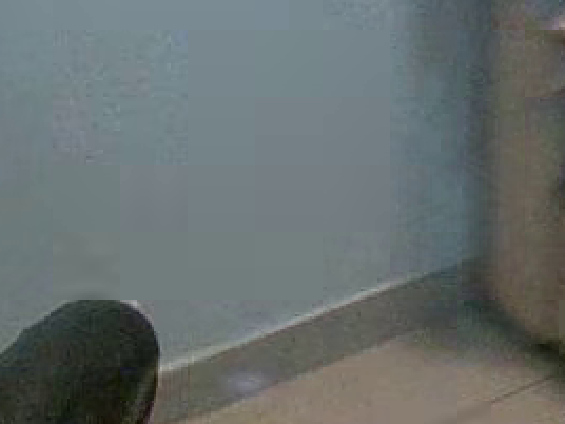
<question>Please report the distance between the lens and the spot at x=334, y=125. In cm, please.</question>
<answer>Approx. 97.2 centimeters</answer>
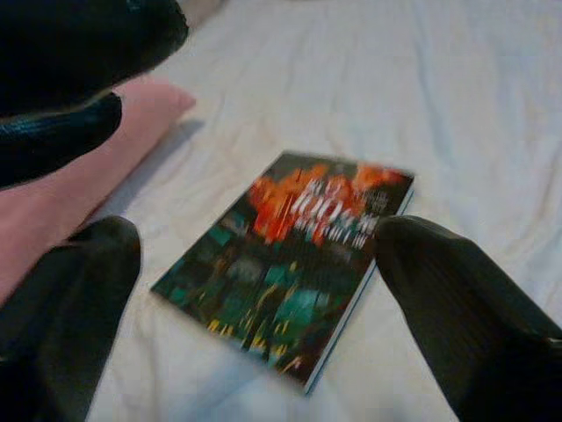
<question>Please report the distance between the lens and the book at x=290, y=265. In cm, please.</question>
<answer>Approx. 26.6 centimeters</answer>
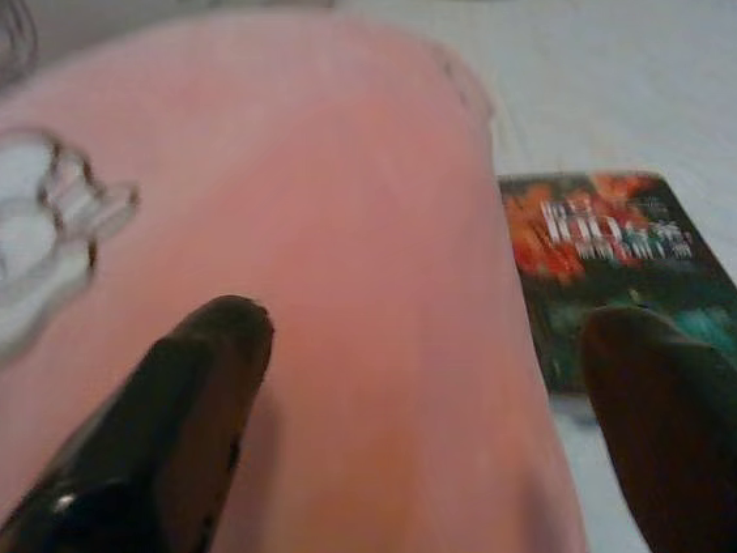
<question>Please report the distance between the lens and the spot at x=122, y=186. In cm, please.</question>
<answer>Approx. 16.9 centimeters</answer>
